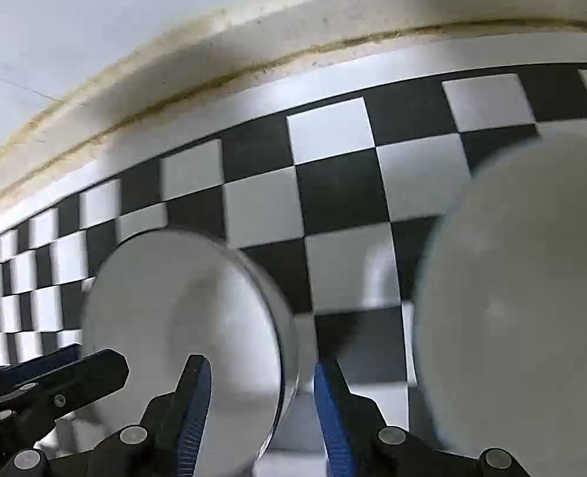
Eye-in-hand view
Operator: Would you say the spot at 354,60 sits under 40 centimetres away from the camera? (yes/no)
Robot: yes
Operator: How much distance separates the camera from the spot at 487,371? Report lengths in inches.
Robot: 5.2
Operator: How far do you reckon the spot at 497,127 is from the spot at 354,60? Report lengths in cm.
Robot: 7.8
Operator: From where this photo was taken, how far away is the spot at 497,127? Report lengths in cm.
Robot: 14.5
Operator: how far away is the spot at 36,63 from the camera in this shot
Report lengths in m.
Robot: 0.130
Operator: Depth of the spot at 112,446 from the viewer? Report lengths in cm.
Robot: 6.2
